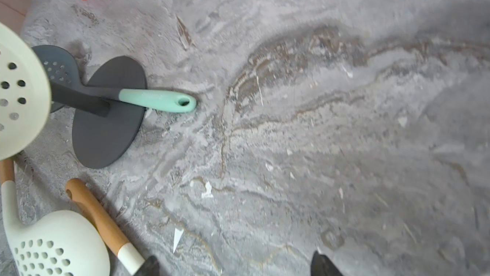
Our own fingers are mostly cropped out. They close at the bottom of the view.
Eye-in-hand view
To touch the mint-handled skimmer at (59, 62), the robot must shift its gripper 273 millimetres to the left, 8 millimetres up and 308 millimetres forward.
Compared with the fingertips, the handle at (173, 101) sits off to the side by 68 millimetres to the left.
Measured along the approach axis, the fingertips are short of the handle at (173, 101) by 171 millimetres.
